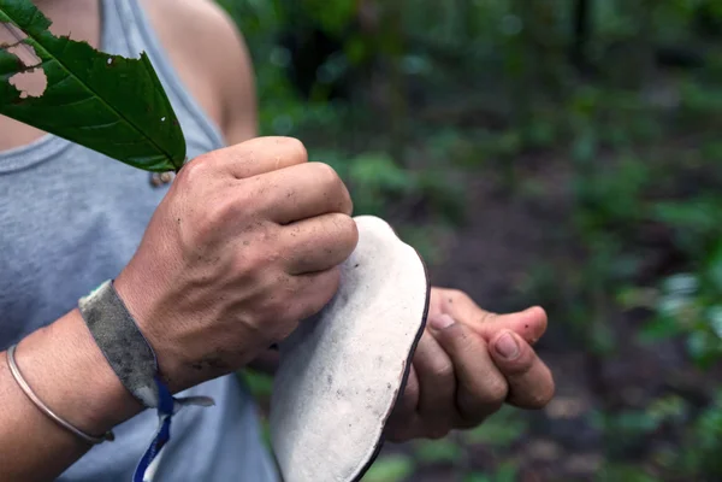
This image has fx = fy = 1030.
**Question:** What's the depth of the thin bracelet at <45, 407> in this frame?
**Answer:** 48.1 cm.

